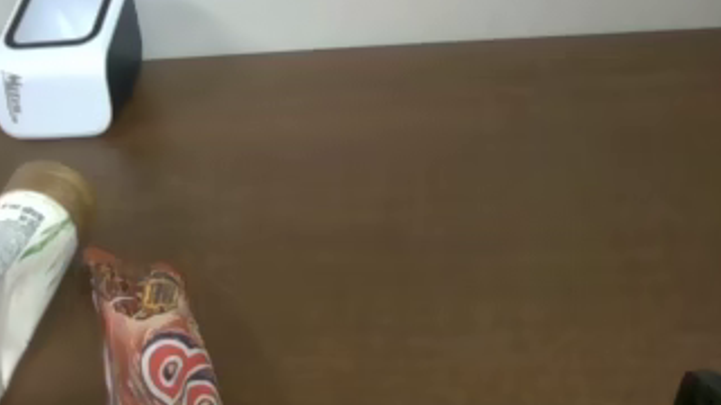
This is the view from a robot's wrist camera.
> Tell me the distance from the viewpoint to the spot at (341, 318). Answer in cm. Number only.
35.1
> Is the spot at (492, 41) less than 30 cm away from where the picture was taken?
nope
> The spot at (546, 388) is how far from the camera? Answer in cm. Number only.
31.1
> For this image, determine the depth of the spot at (86, 129). Answer in cm. Number only.
51.4
